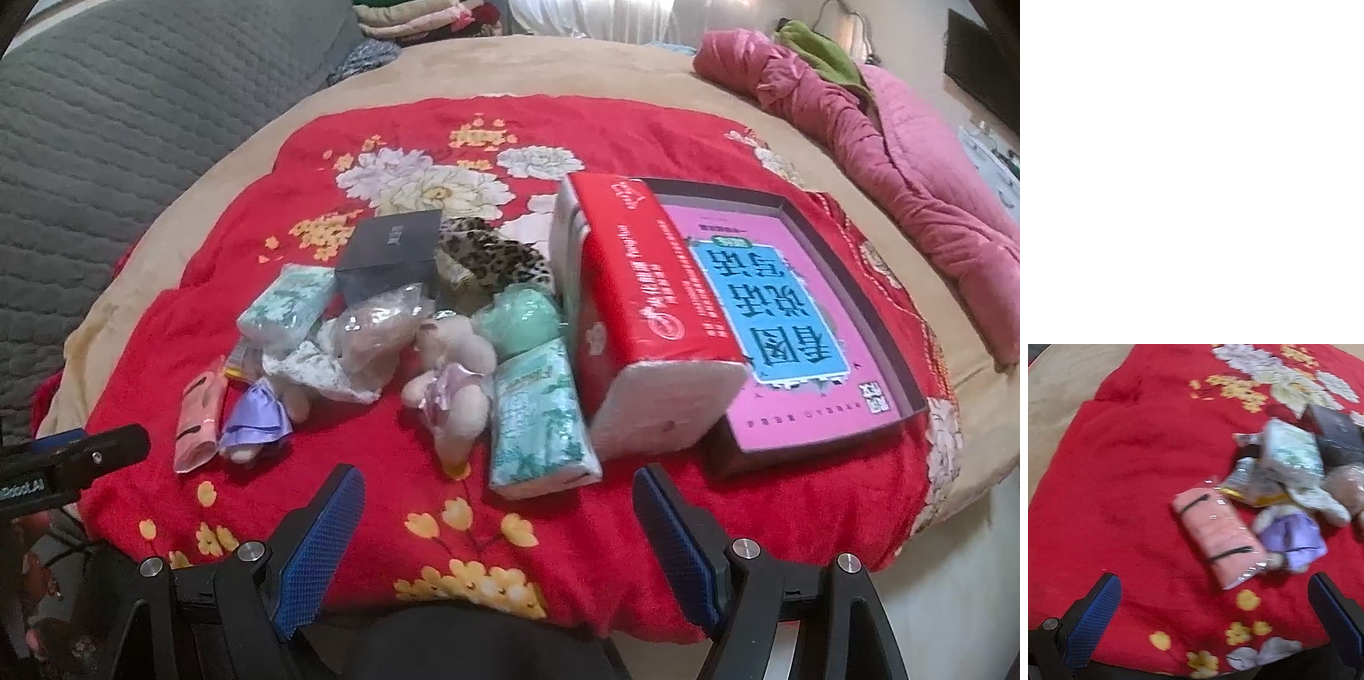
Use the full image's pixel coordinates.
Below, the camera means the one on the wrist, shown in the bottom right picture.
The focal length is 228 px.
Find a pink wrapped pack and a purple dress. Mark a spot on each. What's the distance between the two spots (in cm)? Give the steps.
Pink wrapped pack: at (1219, 535), depth: about 17.6 cm
Purple dress: at (1293, 535), depth: about 17.5 cm
Offset in the image plane: about 5.9 cm
Depth offset = 17.6 - 17.5 = 0.1 cm
Total distance = sqrt(offset in the image plane^2 + depth offset^2) = sqrt(5.9^2 + 0.1^2) = 5.9 cm
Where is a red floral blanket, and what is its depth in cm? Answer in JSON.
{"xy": [1130, 457], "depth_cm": 22.2}
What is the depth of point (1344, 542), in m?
0.217
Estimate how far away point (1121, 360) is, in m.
0.311
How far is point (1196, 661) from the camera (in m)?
0.162
